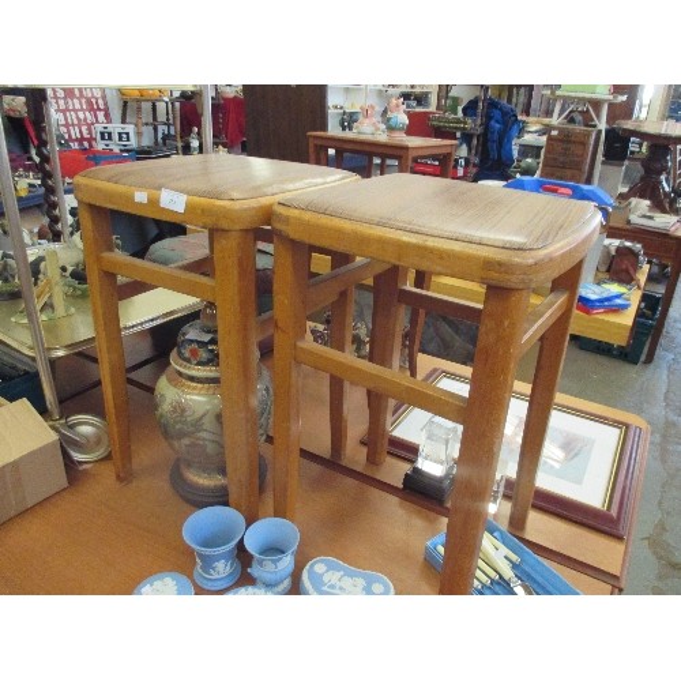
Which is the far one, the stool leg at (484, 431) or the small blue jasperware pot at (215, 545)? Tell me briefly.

It's the small blue jasperware pot.

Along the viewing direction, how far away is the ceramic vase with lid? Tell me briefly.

The camera is 120.9 cm from the ceramic vase with lid.

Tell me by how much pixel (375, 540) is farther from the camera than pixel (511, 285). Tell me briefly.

That's about 36.1 cm.

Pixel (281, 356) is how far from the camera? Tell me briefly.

The depth is 107.5 cm.

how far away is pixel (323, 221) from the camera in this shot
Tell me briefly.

Maybe 96.7 cm.

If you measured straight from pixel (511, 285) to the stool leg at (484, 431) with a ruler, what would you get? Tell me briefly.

About 17.7 cm apart.

